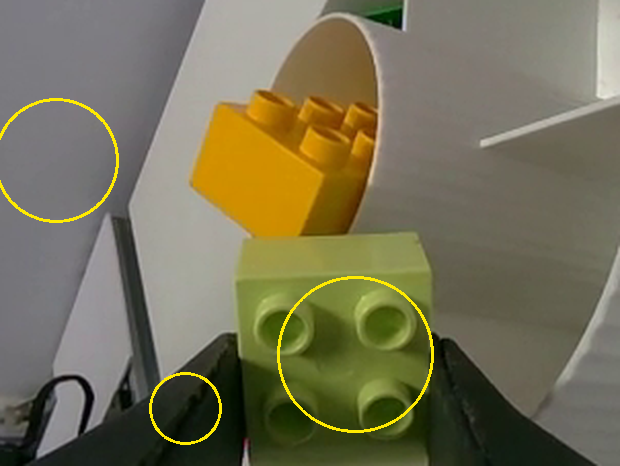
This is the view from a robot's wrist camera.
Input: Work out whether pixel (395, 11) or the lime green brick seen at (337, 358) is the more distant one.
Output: Pixel (395, 11)
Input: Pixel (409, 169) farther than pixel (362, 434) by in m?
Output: Approximately 0.023 m
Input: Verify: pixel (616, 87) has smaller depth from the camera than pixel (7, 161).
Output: Yes
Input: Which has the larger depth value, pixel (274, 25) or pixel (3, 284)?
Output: Pixel (3, 284)
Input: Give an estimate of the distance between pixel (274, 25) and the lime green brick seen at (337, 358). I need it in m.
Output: Approximately 0.421 m
